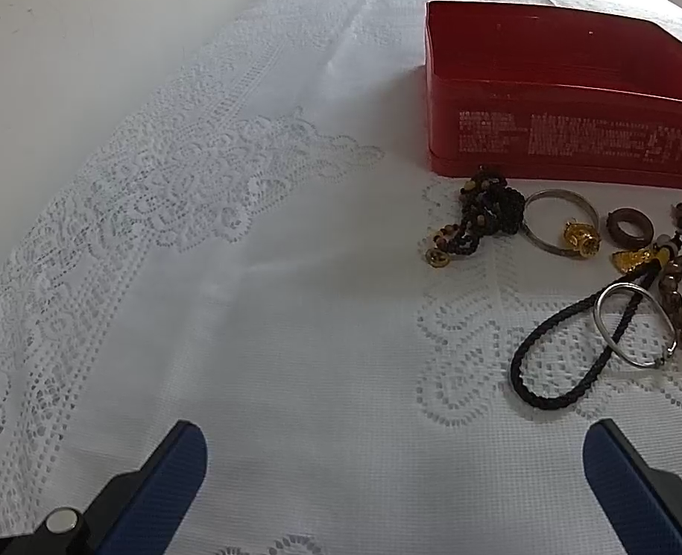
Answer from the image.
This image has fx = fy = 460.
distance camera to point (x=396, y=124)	0.348 meters
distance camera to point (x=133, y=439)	0.190 meters
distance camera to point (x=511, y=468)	0.156 meters
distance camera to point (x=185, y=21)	0.658 meters
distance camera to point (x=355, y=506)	0.157 meters
